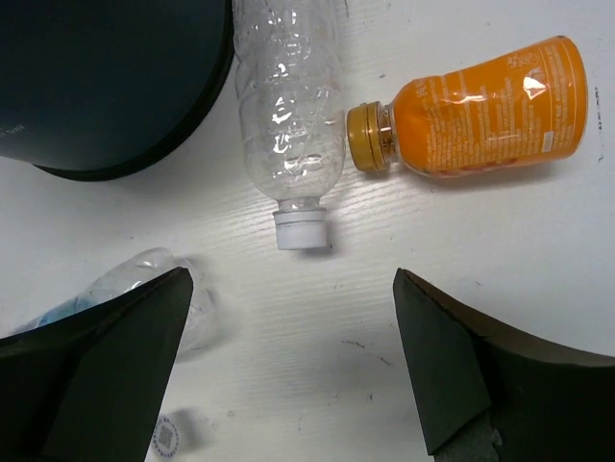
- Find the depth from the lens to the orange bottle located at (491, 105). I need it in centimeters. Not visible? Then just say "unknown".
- 18.3 centimetres
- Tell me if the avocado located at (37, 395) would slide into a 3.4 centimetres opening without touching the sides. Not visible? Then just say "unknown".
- unknown
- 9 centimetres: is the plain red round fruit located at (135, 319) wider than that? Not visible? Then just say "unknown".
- unknown
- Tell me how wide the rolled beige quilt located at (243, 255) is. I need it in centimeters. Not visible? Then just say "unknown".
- unknown
